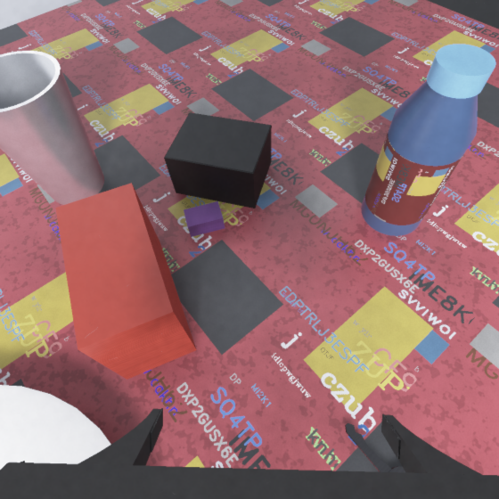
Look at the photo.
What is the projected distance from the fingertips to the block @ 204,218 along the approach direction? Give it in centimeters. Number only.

16.6

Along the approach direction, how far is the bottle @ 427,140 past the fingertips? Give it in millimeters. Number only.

92

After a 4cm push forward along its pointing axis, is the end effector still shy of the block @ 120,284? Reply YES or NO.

YES.

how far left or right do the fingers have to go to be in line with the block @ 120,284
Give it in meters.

left: 0.080

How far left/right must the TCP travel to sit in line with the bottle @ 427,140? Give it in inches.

right: 3.8

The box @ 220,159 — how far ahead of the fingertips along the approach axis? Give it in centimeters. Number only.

16.3

